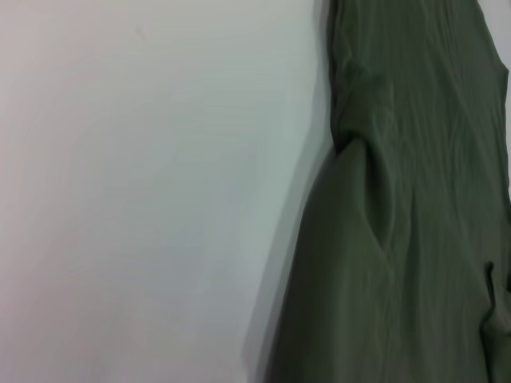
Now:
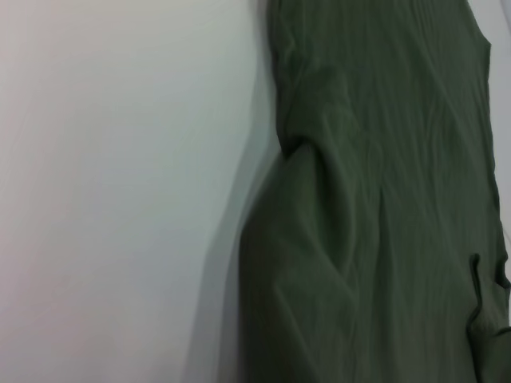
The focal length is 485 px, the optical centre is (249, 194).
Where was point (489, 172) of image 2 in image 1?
[503, 189]
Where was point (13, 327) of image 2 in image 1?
[163, 246]
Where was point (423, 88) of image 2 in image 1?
[448, 104]
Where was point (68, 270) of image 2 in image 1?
[194, 212]
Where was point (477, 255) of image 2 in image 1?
[491, 263]
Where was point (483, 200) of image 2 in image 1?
[497, 214]
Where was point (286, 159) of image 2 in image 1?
[338, 153]
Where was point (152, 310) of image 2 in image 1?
[245, 254]
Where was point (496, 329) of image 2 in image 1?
[506, 330]
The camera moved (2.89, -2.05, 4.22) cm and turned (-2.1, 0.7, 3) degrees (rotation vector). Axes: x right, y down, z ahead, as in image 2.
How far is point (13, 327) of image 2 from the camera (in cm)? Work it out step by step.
Same point in image 1: (163, 246)
Lens distortion: small
Without the rotation = (163, 246) rotated by (2.1, -0.7, -3) degrees = (160, 233)
Shift in x = 160 − 13 = 147 px
Pixels from centre = 160 − 249 = -89 px
Depth = (focal length × move right − pixels from centre × move ahead) ÷ shift = (485 × 2.89 − (-89) × 4.22) ÷ 147 = (1401.65 − (-375.58)) ÷ 147 = 1777.23 ÷ 147 = 12.1 cm
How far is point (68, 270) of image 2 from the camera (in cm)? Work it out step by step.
Same point in image 1: (194, 212)
Lens distortion: small
Without the rotation = (194, 212) rotated by (2.1, -0.7, -3) degrees = (189, 197)
Shift in x = 189 − 68 = 121 px
Pixels from centre = 189 − 249 = -60 px
Depth = (focal length × move right − pixels from centre × move ahead) ÷ shift = (485 × 2.89 − (-60) × 4.22) ÷ 121 = (1401.65 − (-253.2)) ÷ 121 = 1654.85 ÷ 121 = 13.7 cm
